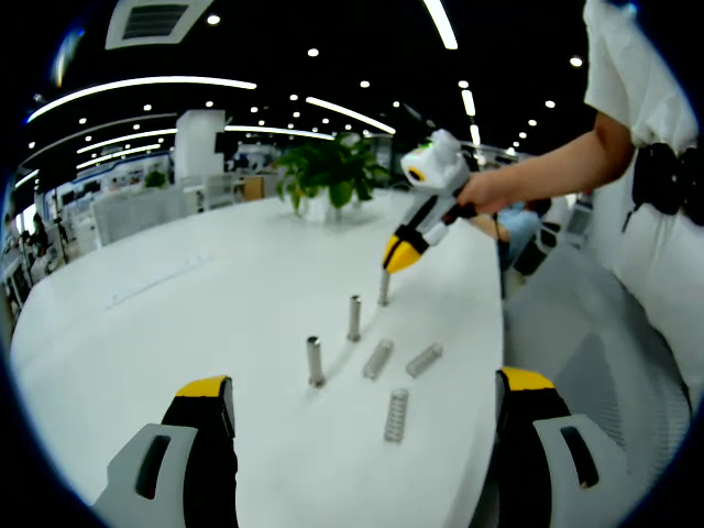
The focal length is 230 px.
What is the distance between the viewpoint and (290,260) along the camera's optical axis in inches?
18.56

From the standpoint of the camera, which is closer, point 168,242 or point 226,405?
point 226,405

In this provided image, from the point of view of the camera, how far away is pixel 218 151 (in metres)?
2.818

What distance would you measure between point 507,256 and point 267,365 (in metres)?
0.931

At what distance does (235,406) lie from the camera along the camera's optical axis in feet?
0.548

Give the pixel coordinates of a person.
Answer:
[627,122]

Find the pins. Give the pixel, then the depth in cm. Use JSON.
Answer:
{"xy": [316, 361], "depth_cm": 19.4}

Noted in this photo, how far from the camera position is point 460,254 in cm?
58.0

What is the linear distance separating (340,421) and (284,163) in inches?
31.85

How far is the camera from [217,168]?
4.245m

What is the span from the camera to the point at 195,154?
3.627m

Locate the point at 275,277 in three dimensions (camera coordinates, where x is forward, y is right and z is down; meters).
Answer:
(0.400, -0.151, 0.016)

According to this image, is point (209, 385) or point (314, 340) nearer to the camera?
point (209, 385)

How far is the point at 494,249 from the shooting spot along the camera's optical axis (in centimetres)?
65.6

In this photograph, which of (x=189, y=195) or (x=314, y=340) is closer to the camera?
(x=314, y=340)

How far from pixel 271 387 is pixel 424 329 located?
20.4cm

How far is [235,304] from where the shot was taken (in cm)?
31.4

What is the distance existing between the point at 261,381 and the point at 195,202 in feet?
9.324

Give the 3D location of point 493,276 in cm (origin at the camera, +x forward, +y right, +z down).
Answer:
(46.3, 29.9, 1.8)
